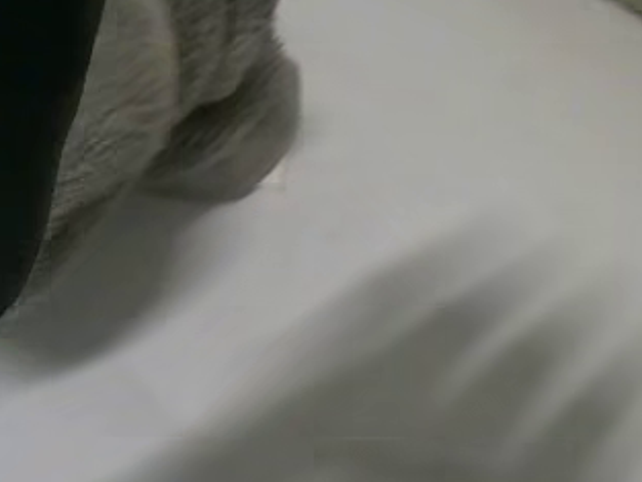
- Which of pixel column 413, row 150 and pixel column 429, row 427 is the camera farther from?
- pixel column 413, row 150
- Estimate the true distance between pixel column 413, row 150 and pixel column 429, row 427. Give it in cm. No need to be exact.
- roughly 14 cm
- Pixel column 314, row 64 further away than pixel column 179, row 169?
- yes
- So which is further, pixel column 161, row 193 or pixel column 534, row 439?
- pixel column 161, row 193
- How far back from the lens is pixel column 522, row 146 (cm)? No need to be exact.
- roughly 37 cm
